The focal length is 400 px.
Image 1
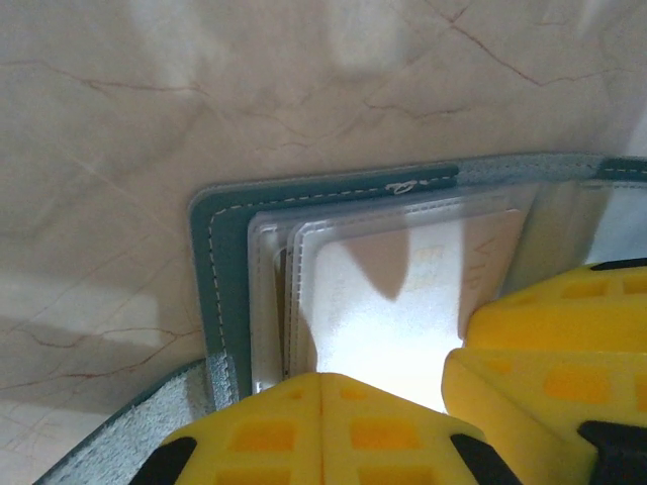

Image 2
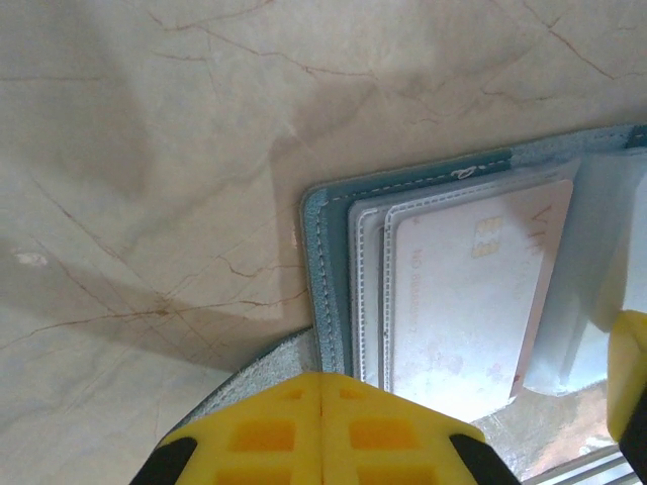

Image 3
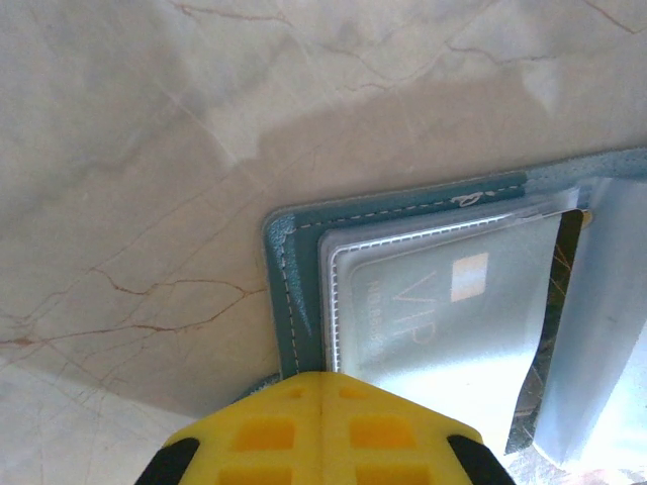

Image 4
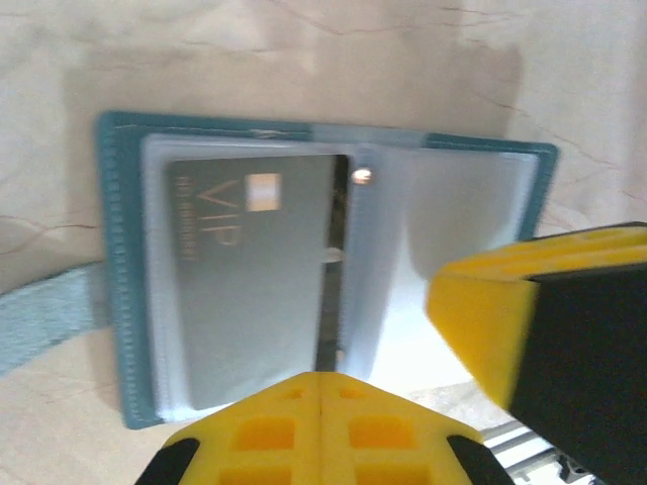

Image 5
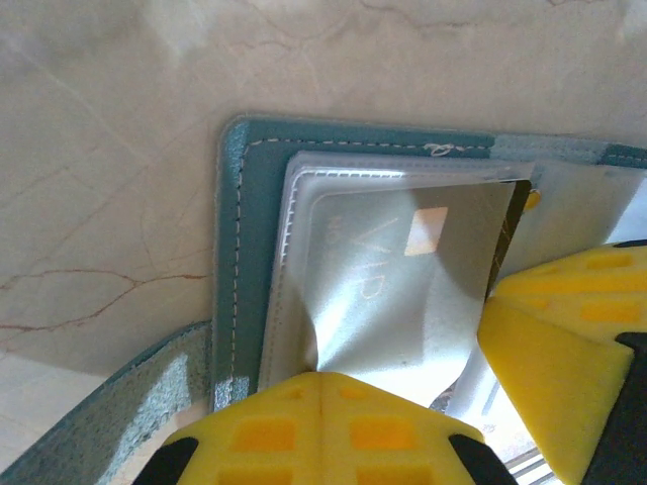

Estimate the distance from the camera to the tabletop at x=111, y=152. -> 5.8 cm.
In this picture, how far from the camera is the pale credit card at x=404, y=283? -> 8.8 cm.
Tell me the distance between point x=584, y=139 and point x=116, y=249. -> 11.2 cm.
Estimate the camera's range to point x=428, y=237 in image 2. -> 10.0 cm.
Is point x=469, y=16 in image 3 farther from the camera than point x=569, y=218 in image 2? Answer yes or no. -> No.
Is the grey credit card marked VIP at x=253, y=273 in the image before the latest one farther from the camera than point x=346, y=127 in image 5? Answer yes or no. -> Yes.
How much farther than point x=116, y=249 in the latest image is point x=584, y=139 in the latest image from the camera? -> 3.6 cm.
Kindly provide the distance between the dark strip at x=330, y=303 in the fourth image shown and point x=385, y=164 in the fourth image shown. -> 5.1 cm.
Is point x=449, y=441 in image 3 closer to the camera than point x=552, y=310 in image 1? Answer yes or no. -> Yes.
